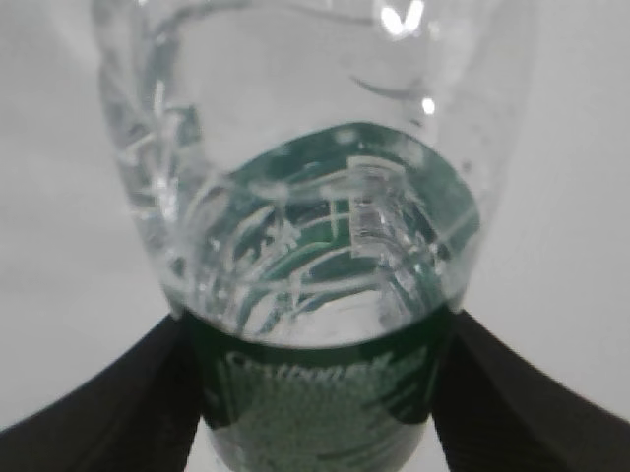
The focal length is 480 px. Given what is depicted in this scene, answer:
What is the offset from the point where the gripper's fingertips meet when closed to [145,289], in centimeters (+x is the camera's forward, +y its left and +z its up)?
(13.4, 8.9, -1.2)

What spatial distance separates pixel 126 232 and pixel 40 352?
66mm

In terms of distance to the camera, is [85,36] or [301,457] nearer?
[301,457]

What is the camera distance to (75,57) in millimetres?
189

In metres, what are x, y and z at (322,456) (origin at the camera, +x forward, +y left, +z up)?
(0.084, -0.001, -0.041)

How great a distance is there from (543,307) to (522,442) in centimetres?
28.2

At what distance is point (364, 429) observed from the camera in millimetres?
83

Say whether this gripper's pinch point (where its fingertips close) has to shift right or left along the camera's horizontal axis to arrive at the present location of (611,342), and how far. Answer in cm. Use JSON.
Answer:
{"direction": "right", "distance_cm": 19.9}

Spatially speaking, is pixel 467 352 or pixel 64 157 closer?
pixel 467 352

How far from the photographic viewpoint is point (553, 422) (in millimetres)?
69

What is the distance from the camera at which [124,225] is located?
0.231m

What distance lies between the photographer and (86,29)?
0.618 feet

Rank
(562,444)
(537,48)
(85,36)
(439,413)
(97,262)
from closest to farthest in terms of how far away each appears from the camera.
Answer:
(562,444) → (439,413) → (85,36) → (97,262) → (537,48)

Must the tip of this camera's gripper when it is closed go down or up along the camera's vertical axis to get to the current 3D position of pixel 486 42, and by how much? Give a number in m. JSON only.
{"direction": "up", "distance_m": 0.134}

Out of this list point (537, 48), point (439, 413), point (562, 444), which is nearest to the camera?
point (562, 444)

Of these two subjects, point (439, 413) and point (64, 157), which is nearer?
point (439, 413)

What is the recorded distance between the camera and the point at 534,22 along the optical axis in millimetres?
291

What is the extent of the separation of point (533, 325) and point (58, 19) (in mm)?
316

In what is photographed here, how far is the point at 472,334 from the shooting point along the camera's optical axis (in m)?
0.098

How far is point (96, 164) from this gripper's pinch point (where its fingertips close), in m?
0.139

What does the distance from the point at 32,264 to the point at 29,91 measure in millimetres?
71

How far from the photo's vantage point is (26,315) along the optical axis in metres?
0.211

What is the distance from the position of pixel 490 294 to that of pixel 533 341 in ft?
0.156

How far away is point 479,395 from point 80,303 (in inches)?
7.89

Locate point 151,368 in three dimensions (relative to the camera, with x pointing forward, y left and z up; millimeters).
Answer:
(86, 29, -27)

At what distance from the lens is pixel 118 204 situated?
0.738 feet

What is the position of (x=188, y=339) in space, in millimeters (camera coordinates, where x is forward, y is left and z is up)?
(102, 27, -25)
